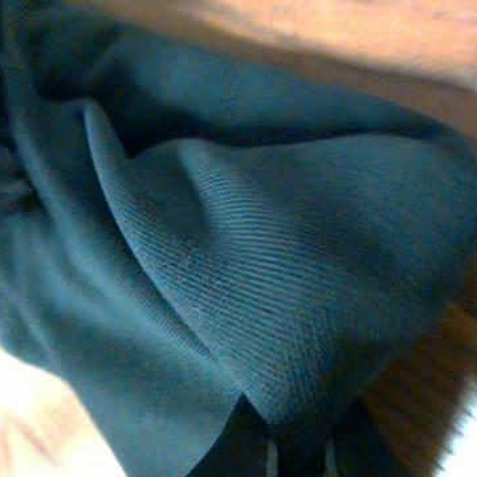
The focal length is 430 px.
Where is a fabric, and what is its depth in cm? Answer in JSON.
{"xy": [232, 256], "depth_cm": 9.8}
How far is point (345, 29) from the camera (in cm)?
11.7
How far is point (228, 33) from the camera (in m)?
0.146
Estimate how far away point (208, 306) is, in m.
0.095
